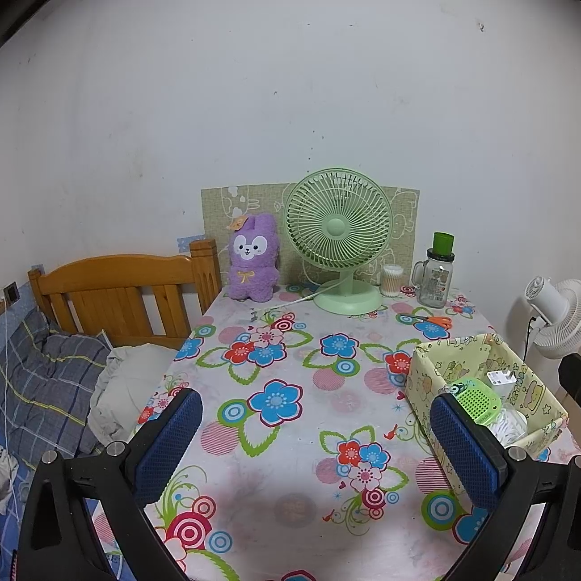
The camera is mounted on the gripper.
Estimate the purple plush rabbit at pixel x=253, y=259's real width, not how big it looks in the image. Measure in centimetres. 12.6 centimetres
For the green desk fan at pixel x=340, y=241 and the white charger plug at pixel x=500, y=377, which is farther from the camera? the green desk fan
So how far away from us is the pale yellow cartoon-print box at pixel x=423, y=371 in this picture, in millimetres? 325 millimetres
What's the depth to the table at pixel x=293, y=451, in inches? 12.6 inches
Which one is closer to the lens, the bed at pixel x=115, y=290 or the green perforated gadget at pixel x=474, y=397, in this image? the green perforated gadget
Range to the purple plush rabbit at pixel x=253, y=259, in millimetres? 646 millimetres
